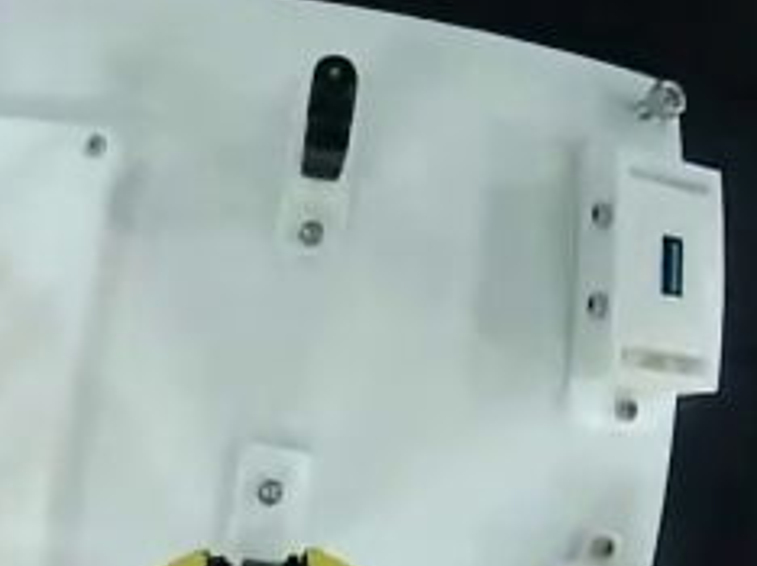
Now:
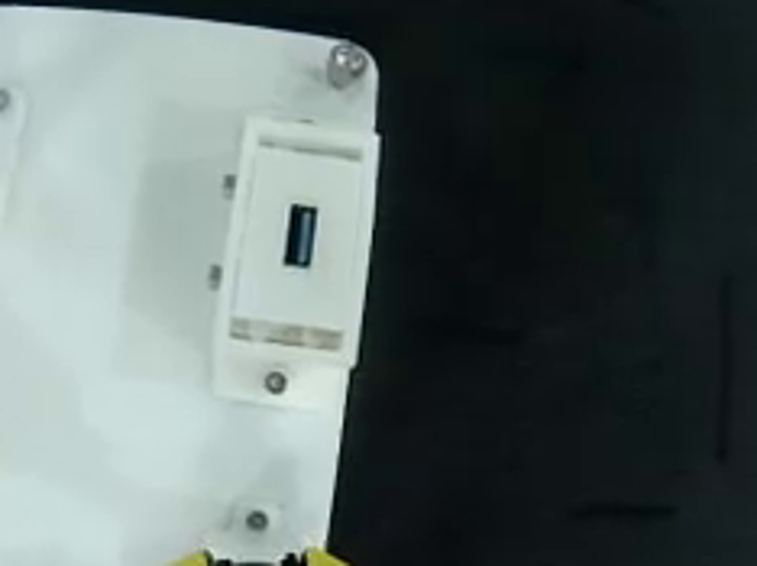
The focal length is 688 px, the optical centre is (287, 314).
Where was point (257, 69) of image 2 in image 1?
[577, 95]
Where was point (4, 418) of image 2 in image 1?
[346, 454]
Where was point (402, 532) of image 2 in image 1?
[695, 547]
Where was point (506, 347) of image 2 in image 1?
out of view
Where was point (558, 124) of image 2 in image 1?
out of view
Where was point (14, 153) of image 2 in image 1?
[347, 163]
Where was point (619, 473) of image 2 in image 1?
out of view
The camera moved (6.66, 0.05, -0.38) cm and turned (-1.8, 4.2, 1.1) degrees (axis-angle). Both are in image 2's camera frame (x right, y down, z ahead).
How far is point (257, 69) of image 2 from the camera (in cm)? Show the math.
In image 1: (577, 95)
Lens distortion: too large to triangulate
Estimated depth ≈ 15.7 cm
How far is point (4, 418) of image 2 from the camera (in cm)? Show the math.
In image 1: (346, 454)
Lens distortion: too large to triangulate
Estimated depth ≈ 14.4 cm
